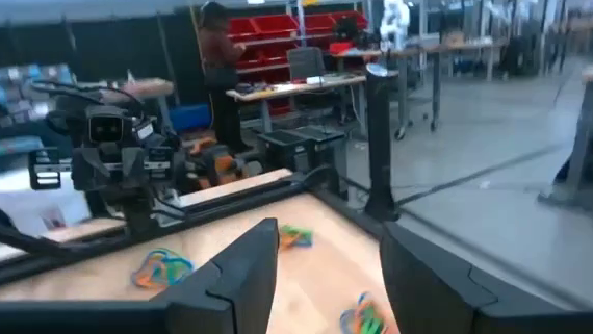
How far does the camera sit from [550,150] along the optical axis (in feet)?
10.183

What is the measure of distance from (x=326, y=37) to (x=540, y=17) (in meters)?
3.050

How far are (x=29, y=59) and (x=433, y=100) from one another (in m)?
4.689

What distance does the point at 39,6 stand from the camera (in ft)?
12.051

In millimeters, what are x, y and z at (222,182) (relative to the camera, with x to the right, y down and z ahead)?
(-509, 108, 2314)

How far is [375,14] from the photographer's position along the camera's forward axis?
15.589ft

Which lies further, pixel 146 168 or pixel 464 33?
pixel 464 33

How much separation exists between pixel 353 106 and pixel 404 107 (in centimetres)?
63.0

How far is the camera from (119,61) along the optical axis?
4012 millimetres

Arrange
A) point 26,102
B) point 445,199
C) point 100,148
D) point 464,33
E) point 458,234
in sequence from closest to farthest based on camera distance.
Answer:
point 100,148 → point 458,234 → point 445,199 → point 26,102 → point 464,33

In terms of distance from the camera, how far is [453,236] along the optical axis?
2027 mm

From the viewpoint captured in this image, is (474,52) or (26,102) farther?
(474,52)

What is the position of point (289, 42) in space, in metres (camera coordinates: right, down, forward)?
(-0.089, -1.655, 4.502)

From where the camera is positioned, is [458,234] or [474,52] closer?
[458,234]

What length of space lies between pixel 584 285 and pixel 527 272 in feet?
0.726

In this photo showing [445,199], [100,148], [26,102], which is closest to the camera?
[100,148]

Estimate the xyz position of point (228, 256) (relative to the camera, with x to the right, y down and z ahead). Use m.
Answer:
(-0.015, 0.020, 0.076)

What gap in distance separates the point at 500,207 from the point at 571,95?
3815 millimetres

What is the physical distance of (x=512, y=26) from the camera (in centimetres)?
487.4

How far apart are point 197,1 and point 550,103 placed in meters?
4.879

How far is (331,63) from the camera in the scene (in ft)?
14.396

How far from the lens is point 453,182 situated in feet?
8.843

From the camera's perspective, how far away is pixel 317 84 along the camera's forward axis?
3.497 m
